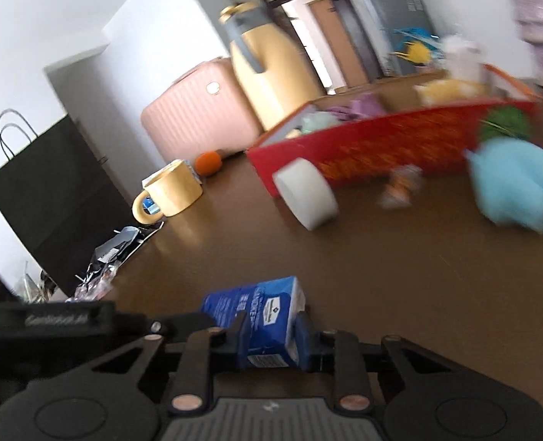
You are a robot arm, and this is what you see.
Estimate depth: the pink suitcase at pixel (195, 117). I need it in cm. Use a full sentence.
The pink suitcase at pixel (195, 117) appears at a camera distance of 64.2 centimeters.
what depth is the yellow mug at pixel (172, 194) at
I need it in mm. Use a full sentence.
Looking through the camera, the yellow mug at pixel (172, 194) is about 518 millimeters away.
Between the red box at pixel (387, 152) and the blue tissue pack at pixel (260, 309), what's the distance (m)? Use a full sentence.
The blue tissue pack at pixel (260, 309) lies at a distance from the red box at pixel (387, 152) of about 0.197 meters.
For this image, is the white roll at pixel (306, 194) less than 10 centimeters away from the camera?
no
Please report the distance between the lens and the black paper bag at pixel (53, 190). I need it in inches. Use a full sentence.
The z-distance from the camera to the black paper bag at pixel (53, 190) is 18.9 inches.
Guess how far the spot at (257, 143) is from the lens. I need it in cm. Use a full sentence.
The camera is separated from the spot at (257, 143) by 36.3 centimeters.
